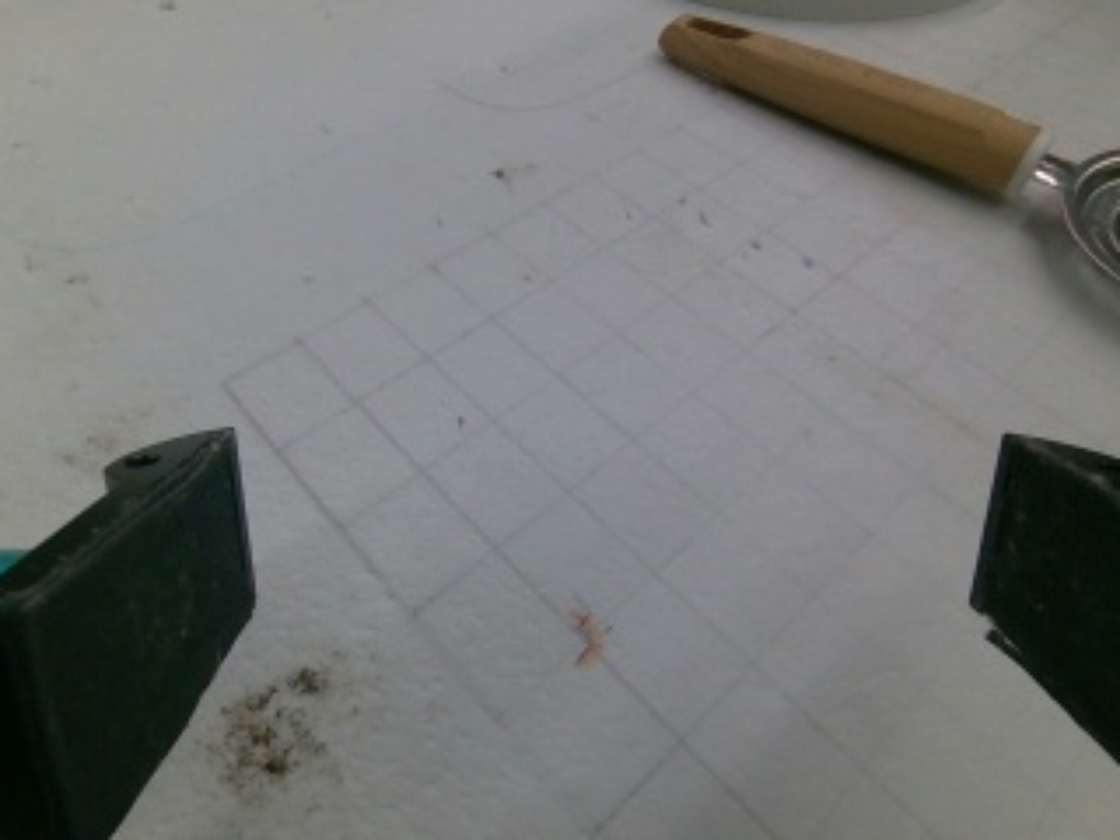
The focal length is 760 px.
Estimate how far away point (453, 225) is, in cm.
20.5
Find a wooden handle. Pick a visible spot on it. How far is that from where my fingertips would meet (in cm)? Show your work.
Where the fingertips would meet: pixel (600, 470), depth: about 11.4 cm
Wooden handle: pixel (950, 131), depth: about 21.3 cm
Forward = object depth - fingertip depth = 21.3 - 11.4 = 9.9 cm
Right of the fingertips: about 10.7 cm
Down from the fingertips: about -8.9 cm
Total distance = sqrt(forward^2 + right^2 + down^2) = sqrt(9.9^2 + 10.7^2 + (-8.9)^2) = 17.1 cm
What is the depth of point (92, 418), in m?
0.163
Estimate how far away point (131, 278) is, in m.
0.189
